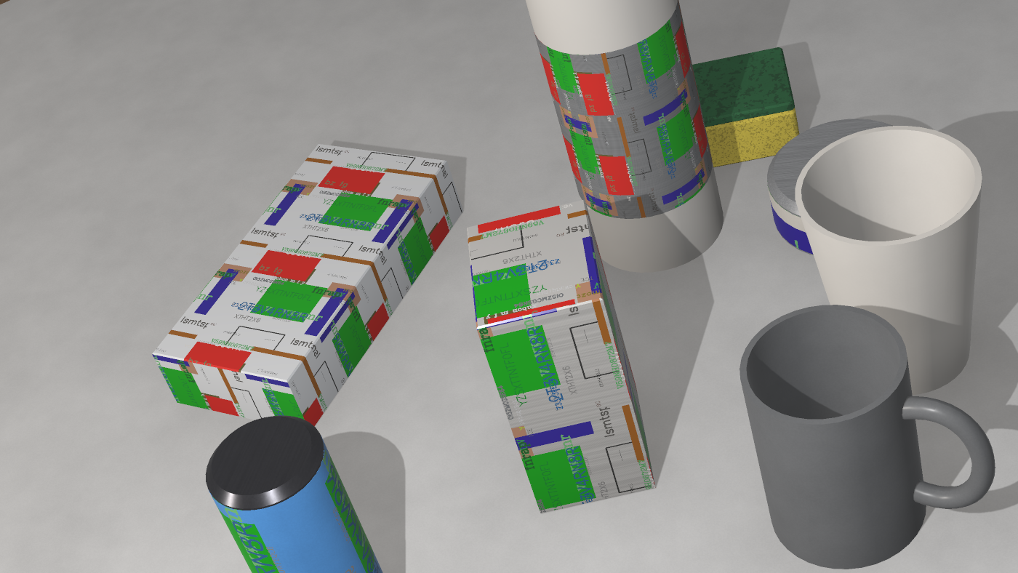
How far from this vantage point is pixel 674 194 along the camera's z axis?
97.1 cm

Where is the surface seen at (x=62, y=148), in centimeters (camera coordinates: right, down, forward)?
(-30.5, -9.4, 123.8)

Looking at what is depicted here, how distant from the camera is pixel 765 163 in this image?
1.05 m

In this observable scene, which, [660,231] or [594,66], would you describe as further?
[660,231]

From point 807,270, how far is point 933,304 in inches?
5.42

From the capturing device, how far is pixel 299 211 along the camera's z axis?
1053 millimetres

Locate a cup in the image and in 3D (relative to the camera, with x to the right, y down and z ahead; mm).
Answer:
(898, 205), at (192, -40, 895)

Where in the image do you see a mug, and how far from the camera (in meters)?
(856, 458), 0.776 meters

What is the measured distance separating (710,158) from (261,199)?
30.6cm

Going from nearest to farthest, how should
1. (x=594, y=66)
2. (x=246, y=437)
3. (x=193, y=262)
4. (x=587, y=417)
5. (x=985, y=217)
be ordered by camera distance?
(x=246, y=437) < (x=587, y=417) < (x=594, y=66) < (x=985, y=217) < (x=193, y=262)

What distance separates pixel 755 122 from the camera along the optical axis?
3.393 feet

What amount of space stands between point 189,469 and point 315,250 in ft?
0.47

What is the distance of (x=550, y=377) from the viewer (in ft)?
2.73

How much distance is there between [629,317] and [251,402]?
210 millimetres

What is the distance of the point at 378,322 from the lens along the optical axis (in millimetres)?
1018

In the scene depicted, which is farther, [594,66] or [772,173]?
[772,173]

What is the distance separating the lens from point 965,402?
88.2cm

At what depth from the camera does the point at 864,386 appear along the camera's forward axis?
83.7cm

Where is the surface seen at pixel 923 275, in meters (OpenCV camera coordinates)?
(0.189, -0.005, 0.828)
